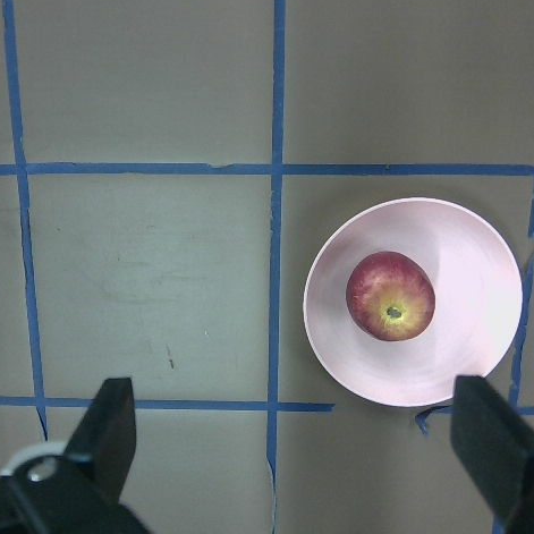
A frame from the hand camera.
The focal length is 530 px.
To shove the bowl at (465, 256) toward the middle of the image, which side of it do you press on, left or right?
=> right
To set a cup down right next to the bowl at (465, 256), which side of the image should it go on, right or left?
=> right
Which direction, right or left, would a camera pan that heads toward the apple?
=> right
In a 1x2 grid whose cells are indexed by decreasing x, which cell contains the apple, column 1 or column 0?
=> column 0
